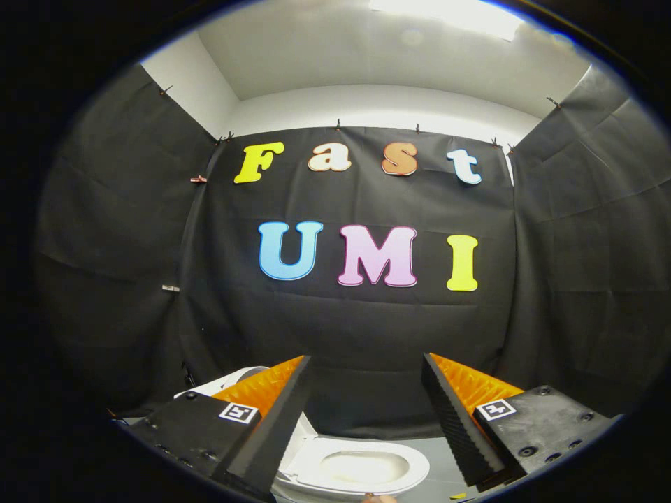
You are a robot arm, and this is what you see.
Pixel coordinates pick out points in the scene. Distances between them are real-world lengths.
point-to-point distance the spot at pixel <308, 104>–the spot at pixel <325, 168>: 101.2 cm.
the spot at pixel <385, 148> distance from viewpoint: 132.4 cm.
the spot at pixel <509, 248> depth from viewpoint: 98.9 cm.
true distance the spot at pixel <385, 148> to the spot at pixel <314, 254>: 91.6 cm.
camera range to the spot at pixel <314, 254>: 108.3 cm.
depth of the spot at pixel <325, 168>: 131.0 cm.
